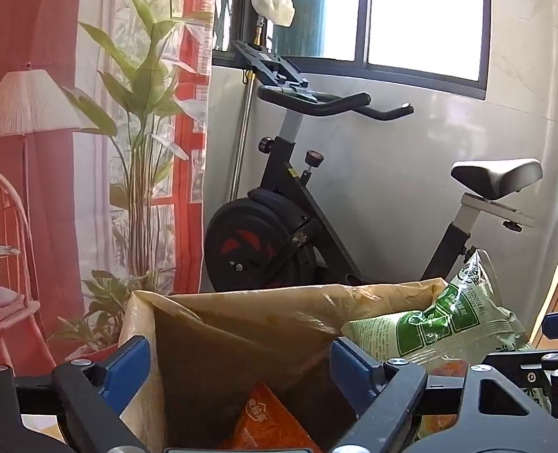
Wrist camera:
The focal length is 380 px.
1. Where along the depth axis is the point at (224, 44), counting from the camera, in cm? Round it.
149 cm
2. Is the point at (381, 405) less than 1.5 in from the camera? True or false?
false
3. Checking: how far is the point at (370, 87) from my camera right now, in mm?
1202 mm
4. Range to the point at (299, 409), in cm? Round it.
34 cm
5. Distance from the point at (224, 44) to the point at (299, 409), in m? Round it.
1.51 m
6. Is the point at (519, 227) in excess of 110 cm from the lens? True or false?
false
